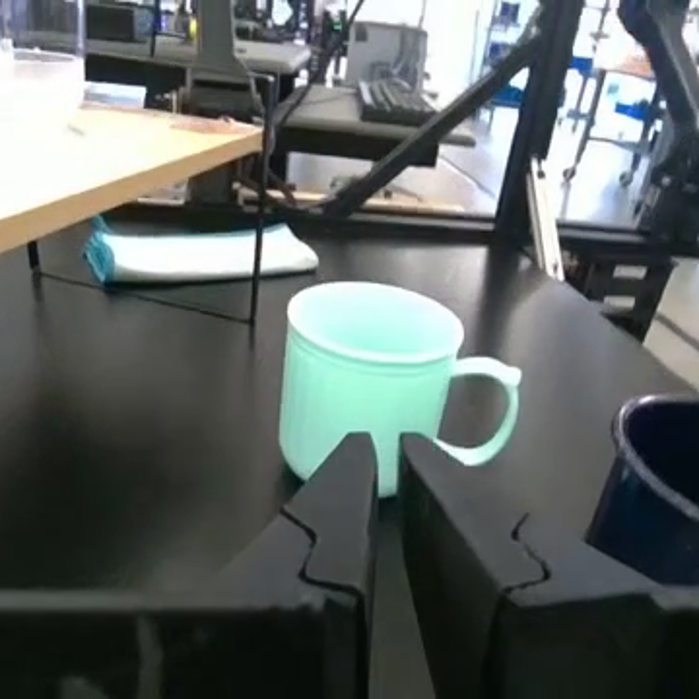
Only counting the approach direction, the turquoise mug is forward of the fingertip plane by 0.155 metres.
